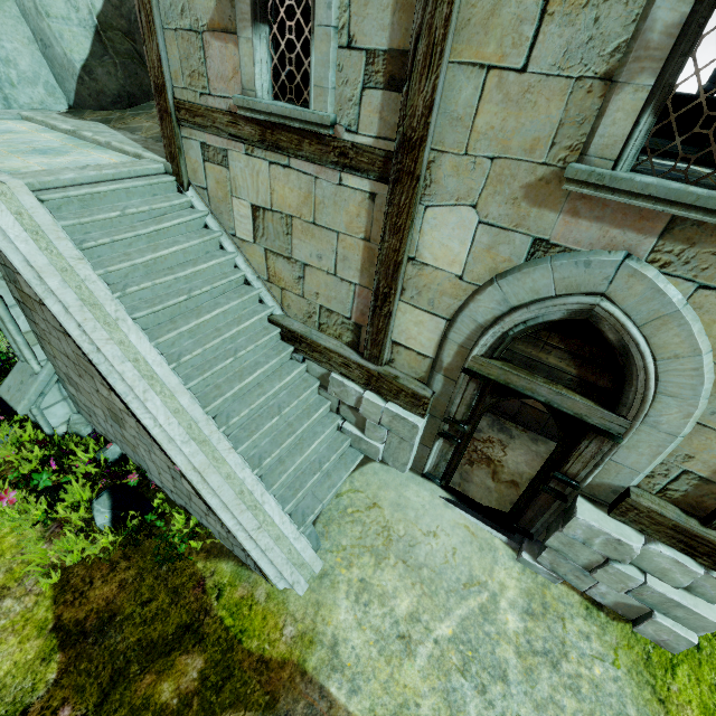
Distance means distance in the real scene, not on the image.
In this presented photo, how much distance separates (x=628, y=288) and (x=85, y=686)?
263 inches

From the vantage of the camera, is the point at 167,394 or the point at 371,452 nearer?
the point at 167,394

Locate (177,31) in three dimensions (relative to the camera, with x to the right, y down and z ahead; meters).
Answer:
(-2.28, -4.12, 4.52)

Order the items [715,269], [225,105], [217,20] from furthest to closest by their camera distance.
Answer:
[225,105] > [217,20] > [715,269]

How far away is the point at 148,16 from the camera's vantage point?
452cm

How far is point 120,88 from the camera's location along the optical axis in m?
7.88

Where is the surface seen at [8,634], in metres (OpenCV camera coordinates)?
(-3.90, 3.09, 4.00)

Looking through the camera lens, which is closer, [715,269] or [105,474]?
[715,269]

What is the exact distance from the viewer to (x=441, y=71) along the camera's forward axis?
314 cm

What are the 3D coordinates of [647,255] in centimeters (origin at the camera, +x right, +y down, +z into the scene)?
(247, -88, 306)

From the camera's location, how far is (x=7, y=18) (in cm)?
725

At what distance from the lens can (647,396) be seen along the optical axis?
347cm

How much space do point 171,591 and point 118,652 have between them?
70 cm

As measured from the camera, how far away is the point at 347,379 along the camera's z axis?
5.63m

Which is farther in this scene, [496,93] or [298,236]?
[298,236]

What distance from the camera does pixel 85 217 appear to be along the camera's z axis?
472cm

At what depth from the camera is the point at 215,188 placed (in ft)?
18.1

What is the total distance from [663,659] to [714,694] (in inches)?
20.3

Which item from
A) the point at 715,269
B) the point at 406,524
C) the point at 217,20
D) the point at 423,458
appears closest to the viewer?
the point at 715,269

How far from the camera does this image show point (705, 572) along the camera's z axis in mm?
3871

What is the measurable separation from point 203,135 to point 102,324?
303cm

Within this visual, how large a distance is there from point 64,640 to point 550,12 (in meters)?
7.56

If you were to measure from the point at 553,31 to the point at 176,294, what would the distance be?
4969 mm
